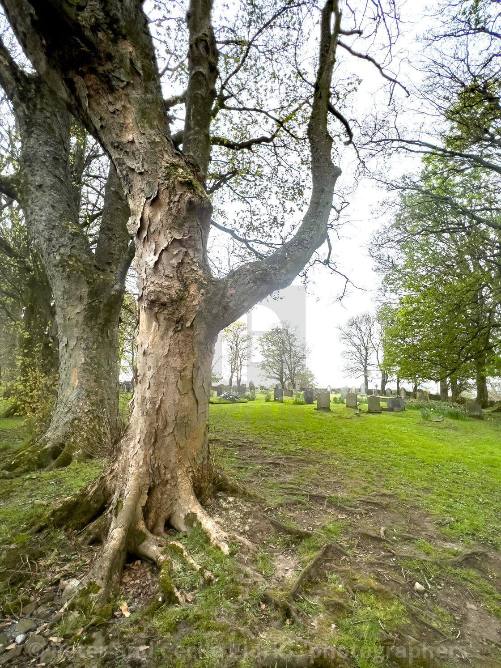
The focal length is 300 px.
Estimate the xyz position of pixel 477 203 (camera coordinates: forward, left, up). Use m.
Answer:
(12.72, -9.50, 5.48)

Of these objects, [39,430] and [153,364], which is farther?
[39,430]

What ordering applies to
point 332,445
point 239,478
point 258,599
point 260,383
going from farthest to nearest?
point 260,383 → point 332,445 → point 239,478 → point 258,599

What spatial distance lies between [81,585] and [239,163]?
8.99 metres

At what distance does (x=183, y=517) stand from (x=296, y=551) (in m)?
1.08

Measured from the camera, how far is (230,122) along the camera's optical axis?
26.8ft

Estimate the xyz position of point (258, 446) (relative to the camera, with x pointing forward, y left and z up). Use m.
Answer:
(6.65, -0.18, -2.46)

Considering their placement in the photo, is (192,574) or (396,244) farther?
(396,244)

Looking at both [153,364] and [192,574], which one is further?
[153,364]

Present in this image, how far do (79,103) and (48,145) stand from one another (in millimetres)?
2630

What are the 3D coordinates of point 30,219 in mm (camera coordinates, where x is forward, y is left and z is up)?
(5176, 3750, 1953)

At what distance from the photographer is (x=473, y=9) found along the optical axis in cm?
706

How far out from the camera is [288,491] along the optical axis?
161 inches

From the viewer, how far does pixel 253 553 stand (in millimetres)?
2623

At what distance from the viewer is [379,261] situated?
14828 mm

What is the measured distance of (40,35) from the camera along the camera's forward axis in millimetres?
3191

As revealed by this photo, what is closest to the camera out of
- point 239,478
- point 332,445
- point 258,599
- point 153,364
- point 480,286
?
point 258,599

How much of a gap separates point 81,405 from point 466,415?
1382 centimetres

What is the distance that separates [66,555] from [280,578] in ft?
5.72

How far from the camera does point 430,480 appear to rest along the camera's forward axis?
488cm

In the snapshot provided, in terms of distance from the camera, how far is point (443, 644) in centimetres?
193

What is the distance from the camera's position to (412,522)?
3.48 meters

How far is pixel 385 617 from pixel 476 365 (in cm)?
1522
